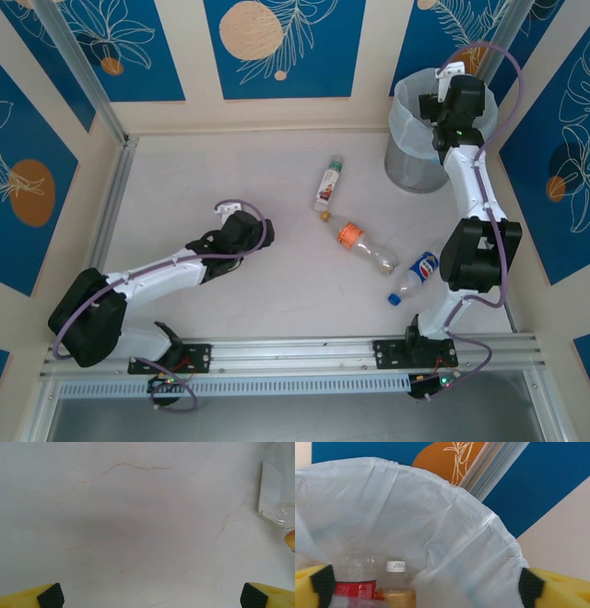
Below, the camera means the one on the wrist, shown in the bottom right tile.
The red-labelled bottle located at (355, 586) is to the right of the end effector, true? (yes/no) No
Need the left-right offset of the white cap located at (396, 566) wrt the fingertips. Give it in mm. Left by 47 millimeters
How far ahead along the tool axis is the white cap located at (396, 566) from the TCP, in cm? Approx. 18 centimeters
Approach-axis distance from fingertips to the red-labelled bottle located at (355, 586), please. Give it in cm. Approx. 13 centimeters
